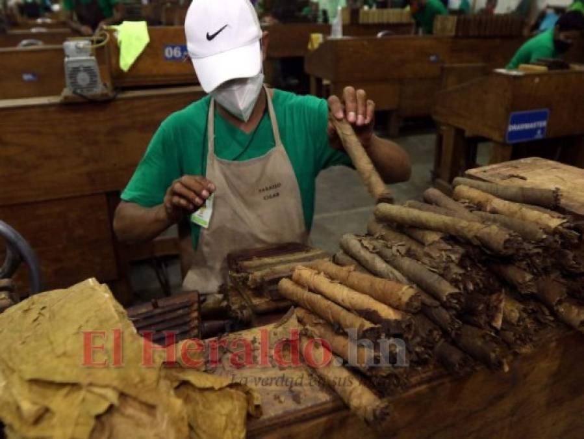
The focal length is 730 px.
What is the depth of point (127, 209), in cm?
177.1
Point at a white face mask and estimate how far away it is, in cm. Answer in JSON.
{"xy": [240, 95], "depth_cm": 168.8}
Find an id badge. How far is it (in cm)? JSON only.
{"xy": [204, 213], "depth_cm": 176.2}
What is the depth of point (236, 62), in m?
1.636
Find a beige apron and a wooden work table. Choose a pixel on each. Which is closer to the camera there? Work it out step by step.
Beige apron: pixel (247, 207), depth ≈ 179.1 cm
Wooden work table: pixel (400, 68), depth ≈ 434.6 cm
Compare the depths: 179.1 < 434.6
Answer: beige apron
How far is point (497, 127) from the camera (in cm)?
287.7
